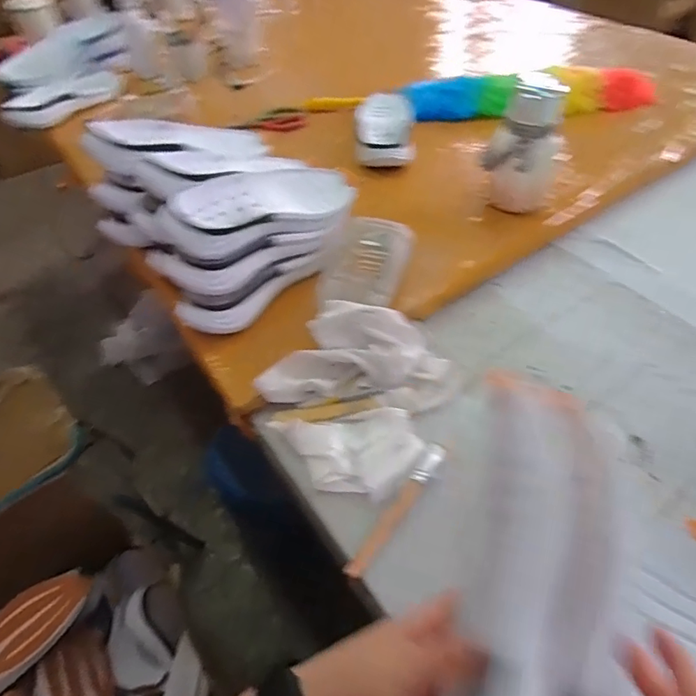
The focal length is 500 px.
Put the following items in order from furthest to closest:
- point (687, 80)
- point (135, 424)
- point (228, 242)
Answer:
point (135, 424) → point (687, 80) → point (228, 242)

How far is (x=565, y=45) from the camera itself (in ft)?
4.137

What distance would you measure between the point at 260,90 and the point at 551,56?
0.732 metres

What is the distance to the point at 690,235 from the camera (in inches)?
50.07

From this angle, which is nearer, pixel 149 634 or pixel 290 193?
pixel 290 193

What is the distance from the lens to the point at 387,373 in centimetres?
57.4

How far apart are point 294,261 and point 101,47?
0.965 m

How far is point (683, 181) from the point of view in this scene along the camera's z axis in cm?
124.8

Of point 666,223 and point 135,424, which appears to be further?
point 135,424

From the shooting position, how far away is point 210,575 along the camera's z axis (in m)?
1.195

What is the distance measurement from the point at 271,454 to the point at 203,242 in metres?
0.253

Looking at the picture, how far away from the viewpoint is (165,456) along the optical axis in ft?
4.620

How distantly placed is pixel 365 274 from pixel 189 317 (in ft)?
0.721

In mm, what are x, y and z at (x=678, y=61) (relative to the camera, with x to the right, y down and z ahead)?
(758, -655, 1119)

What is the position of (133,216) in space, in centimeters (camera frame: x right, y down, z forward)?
(-27.8, -17.0, 66.2)

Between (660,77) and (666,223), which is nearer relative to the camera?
(660,77)

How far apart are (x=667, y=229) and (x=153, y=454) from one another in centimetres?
151.6

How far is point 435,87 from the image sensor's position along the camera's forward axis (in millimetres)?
1038

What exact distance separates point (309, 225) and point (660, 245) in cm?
110.4

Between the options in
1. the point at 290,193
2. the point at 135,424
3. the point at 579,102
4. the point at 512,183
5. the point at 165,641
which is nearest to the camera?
the point at 290,193

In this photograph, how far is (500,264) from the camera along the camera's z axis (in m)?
0.760

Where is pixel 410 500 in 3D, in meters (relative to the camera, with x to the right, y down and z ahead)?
(0.063, 0.153, 0.501)

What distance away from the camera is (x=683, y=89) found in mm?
1067
